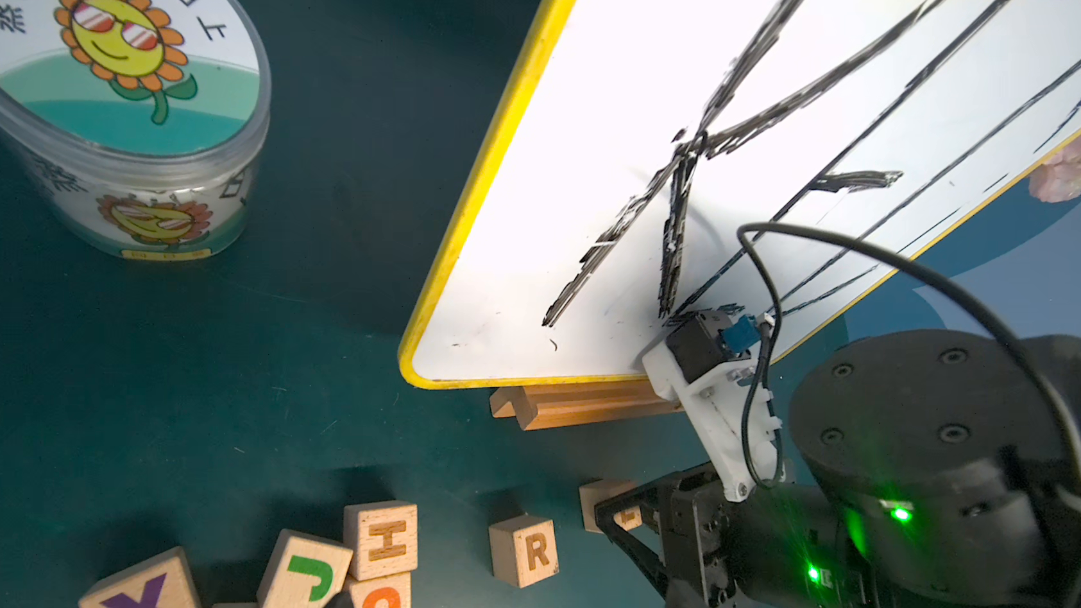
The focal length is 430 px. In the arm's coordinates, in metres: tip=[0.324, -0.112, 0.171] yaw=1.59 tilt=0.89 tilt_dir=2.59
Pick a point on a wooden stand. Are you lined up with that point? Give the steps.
Wooden stand: at (590, 402)
Going straight down, the gripper lands at: (349, 527)
Offset right in the image ≈ 0.126 m
Offset up in the image ≈ 0.061 m
Image right, in the arm's axes = (cos(yaw), sin(yaw)) = (cos(1.59), sin(1.59)) = (-0.019, 1.000)
Image up, in the arm's axes = (-sin(yaw), cos(yaw)) = (-1.000, -0.019)
Move = offset right × image right + offset up × image up = 0.126 × (-0.019, 1.000) + 0.061 × (-1.000, -0.019) = (-0.063, 0.125) m
Goal = tip + move = (0.324, -0.112) + (-0.063, 0.125) = (0.261, 0.013) m
Distance to move = √((-0.063)² + 0.125²) = 0.140 m
Lined up (within 0.02 m)? 0.140 ≥ 0.02, so no
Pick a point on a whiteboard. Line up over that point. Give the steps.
Whiteboard: at (885, 70)
Going straight down, the gripper lands at: (349, 527)
Offset right in the image ≈ 0.124 m
Offset up in the image ≈ 0.154 m
Image right, in the arm's axes = (cos(yaw), sin(yaw)) = (cos(1.59), sin(1.59)) = (-0.019, 1.000)
Image up, in the arm's axes = (-sin(yaw), cos(yaw)) = (-1.000, -0.019)
Move = offset right × image right + offset up × image up = 0.124 × (-0.019, 1.000) + 0.154 × (-1.000, -0.019) = (-0.156, 0.121) m
Goal = tip + move = (0.324, -0.112) + (-0.156, 0.121) = (0.168, 0.009) m
Distance to move = √((-0.156)² + 0.121²) = 0.197 m
Lined up already (within 0.02 m)? 0.197 ≥ 0.02, so no
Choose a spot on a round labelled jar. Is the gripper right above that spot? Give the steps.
Round labelled jar: at (102, 46)
Going straight down, the gripper lands at: (349, 527)
Offset right in the image ≈ -0.101 m
Offset up in the image ≈ 0.143 m
Image right, in the arm's axes = (cos(yaw), sin(yaw)) = (cos(1.59), sin(1.59)) = (-0.019, 1.000)
Image up, in the arm's axes = (-sin(yaw), cos(yaw)) = (-1.000, -0.019)
Move = offset right × image right + offset up × image up = -0.101 × (-0.019, 1.000) + 0.143 × (-1.000, -0.019) = (-0.141, -0.104) m
Goal = tip + move = (0.324, -0.112) + (-0.141, -0.104) = (0.183, -0.216) m
Distance to move = √((-0.141)² + (-0.104)²) = 0.175 m
Lined up (within 0.02 m)? 0.175 ≥ 0.02, so no
